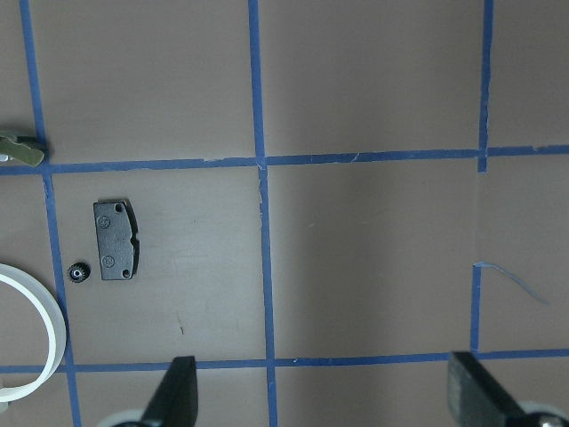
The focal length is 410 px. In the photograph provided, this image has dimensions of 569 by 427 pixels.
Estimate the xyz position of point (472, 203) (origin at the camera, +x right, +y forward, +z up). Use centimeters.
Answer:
(20.7, 45.9, 1.3)

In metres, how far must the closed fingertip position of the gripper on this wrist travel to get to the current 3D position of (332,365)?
0.355

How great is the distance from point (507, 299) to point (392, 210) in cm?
17.2

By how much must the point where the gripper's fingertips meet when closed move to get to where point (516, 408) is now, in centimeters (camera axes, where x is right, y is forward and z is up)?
(5.0, -4.9, 0.5)

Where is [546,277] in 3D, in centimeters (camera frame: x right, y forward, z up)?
(29.8, 47.2, -7.1)

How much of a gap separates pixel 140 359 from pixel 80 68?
33.7 cm

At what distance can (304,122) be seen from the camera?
0.446 meters

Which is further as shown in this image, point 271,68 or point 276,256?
point 276,256

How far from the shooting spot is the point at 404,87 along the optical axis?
0.439 meters

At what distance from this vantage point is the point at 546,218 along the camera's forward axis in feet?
1.513

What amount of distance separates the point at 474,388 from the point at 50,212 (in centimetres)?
47.2

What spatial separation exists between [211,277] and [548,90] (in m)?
0.421

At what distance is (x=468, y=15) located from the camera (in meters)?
0.427

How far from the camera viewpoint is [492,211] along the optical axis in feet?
1.510

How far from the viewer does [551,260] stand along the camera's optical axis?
1.538 ft

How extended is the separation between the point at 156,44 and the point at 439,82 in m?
0.303

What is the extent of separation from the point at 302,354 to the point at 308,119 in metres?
0.272

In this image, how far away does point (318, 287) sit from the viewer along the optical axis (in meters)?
0.476

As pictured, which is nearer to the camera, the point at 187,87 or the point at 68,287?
the point at 187,87

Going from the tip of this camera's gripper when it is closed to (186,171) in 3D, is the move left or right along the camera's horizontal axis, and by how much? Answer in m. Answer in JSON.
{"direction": "left", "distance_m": 0.124}

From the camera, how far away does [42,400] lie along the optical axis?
19.74 inches

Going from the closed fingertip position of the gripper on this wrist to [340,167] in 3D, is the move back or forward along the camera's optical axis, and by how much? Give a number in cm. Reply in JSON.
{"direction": "forward", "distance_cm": 29.3}

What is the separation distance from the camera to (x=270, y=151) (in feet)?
1.481

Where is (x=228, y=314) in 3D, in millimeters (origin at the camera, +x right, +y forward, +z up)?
(-68, 482, -116)
